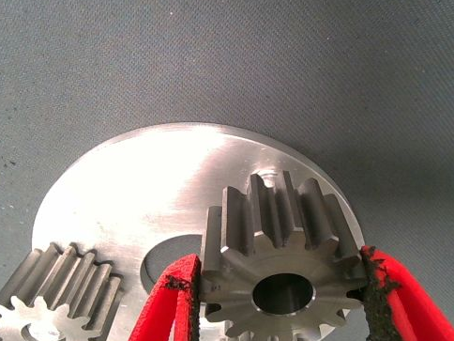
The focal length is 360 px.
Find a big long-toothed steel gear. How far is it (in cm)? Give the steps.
Pixel: (52, 313)
Opposite edges: (11, 277), (104, 339)
Apparent size = √((104 − 11)² + (339 − 277)²) = 112 px
Actual size ≈ 4.0 cm
Depth = focal length × actual size ÷ apparent size = 360 × 4.0 ÷ 112 = 12.9 cm
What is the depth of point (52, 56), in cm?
11.1
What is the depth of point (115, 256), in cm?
14.3
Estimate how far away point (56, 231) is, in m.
0.138
